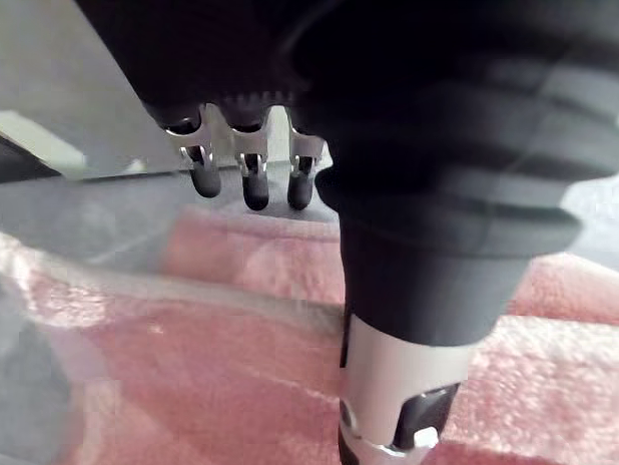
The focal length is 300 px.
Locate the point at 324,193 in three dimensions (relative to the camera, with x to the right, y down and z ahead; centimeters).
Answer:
(0.3, -0.8, 6.6)

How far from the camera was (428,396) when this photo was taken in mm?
67

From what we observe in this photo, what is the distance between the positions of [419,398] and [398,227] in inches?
1.64

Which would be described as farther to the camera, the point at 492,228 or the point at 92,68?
the point at 92,68

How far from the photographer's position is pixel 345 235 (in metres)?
0.065

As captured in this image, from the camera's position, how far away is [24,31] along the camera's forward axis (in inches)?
4.29

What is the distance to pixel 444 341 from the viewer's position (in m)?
0.060

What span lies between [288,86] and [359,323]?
0.058 meters

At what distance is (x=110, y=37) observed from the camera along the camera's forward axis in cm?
7.4

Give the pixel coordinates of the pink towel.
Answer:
(187, 366)

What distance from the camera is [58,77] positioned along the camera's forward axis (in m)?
0.128

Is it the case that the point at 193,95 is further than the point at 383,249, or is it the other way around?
the point at 193,95

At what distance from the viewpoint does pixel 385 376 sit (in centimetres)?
6.7

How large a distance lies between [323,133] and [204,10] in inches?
1.32

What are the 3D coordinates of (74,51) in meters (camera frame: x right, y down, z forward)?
(-0.088, -0.068, 0.118)

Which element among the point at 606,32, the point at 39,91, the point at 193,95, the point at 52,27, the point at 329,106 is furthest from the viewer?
the point at 39,91

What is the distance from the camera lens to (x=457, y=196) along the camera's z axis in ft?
0.169
